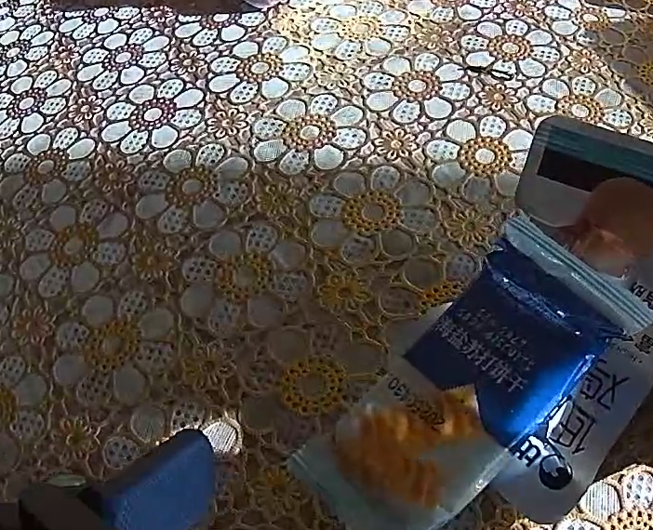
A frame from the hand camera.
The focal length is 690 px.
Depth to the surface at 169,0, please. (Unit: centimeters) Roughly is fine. Roughly 33 centimeters
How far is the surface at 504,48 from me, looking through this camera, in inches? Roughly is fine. Roughly 11 inches
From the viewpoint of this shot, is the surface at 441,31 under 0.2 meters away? No
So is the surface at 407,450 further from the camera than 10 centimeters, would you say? Yes
